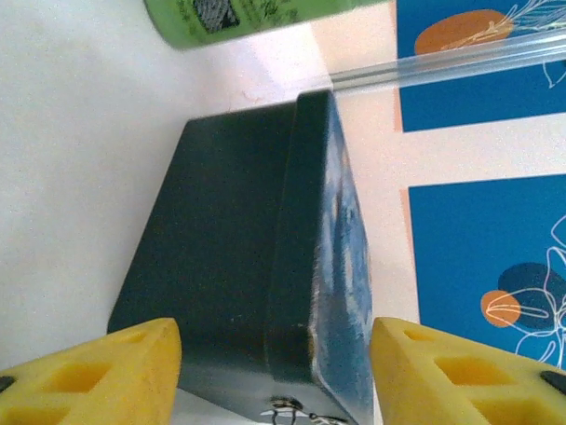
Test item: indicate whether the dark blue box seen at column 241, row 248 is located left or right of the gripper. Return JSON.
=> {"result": "left"}
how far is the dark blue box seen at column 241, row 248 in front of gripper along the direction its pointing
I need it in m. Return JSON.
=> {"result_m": 0.040}
